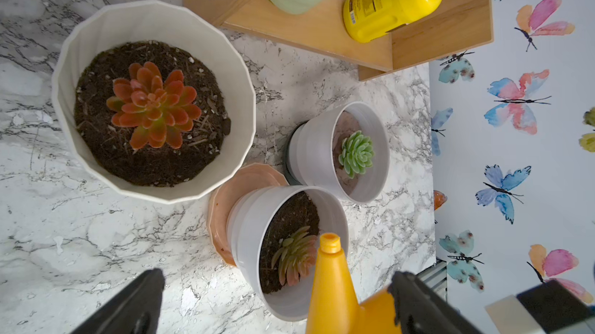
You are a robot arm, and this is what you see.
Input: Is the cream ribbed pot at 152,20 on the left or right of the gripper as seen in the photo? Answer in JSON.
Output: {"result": "left"}
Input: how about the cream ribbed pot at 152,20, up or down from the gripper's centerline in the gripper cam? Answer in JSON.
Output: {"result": "up"}
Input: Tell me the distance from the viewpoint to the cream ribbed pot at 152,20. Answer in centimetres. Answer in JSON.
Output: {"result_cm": 19.1}
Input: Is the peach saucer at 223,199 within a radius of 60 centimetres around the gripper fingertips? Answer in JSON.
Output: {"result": true}
